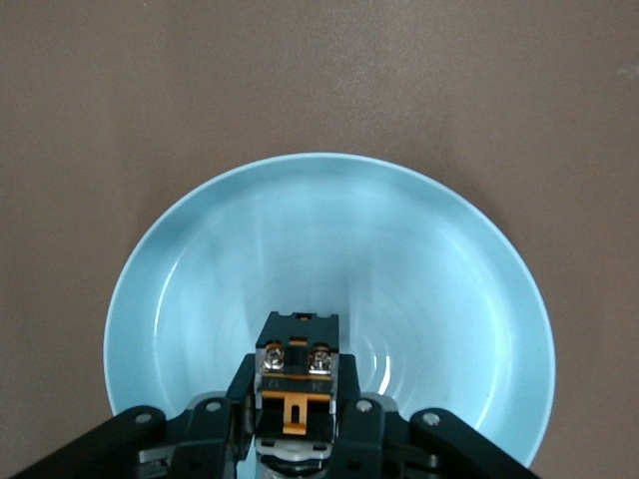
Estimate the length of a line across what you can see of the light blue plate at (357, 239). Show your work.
Actual size: about 16.9 cm
Edges: (124, 270), (548, 323)
Size in pixels = sqrt((548 - 124)^2 + (323 - 270)^2) = 427 px
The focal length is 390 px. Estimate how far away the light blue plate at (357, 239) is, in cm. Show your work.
Depth = focal length * actual size / size in pixels = 390 * 16.9 / 427 = 15.4 cm
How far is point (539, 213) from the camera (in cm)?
16.2
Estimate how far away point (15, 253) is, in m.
0.178
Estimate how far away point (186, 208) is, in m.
0.155
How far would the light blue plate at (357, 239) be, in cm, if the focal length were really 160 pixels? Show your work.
Depth = focal length * actual size / size in pixels = 160 * 16.9 / 427 = 6.3 cm
